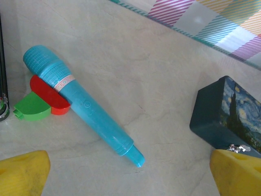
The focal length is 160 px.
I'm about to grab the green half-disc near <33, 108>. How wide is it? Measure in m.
0.037

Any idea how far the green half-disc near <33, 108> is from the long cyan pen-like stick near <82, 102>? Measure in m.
0.061

